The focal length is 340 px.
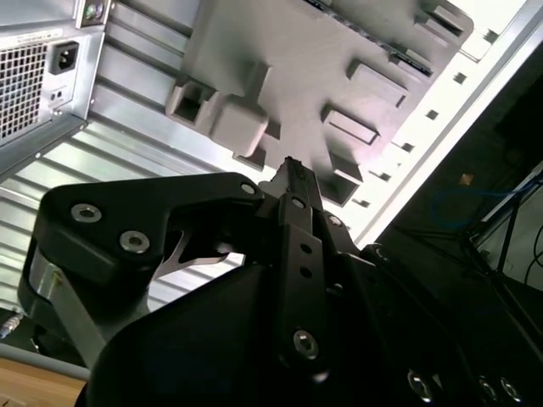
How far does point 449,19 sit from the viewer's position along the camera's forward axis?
0.265 metres

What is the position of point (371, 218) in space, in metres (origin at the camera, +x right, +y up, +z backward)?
(0.121, -0.021, -0.403)

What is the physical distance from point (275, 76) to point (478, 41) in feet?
0.607

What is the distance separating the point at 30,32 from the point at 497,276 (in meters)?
1.305

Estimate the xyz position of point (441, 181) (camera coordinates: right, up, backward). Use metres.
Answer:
(0.643, 0.071, -1.256)

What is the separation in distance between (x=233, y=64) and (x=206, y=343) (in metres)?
0.291

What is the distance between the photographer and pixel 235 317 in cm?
7.3

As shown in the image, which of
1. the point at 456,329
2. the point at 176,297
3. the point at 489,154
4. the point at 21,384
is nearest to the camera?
the point at 456,329

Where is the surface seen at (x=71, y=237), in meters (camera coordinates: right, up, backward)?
(-0.042, -0.008, -0.071)

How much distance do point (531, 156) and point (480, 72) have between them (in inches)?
44.88

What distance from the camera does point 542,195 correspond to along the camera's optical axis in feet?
3.745

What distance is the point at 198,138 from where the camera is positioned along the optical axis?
35.7 centimetres

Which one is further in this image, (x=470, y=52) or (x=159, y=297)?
(x=159, y=297)

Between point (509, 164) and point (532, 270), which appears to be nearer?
point (509, 164)

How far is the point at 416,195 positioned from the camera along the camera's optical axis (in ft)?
4.221

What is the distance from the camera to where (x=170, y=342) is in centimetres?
6.1

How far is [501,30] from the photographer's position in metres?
0.293

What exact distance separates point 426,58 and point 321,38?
0.097m

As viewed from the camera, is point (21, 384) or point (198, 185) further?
point (21, 384)

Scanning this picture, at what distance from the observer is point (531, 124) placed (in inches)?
44.31

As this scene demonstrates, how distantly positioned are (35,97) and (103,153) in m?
0.109

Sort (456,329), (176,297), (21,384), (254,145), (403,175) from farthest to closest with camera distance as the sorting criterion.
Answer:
(21,384) → (176,297) → (403,175) → (254,145) → (456,329)

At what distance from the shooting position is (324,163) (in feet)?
1.179
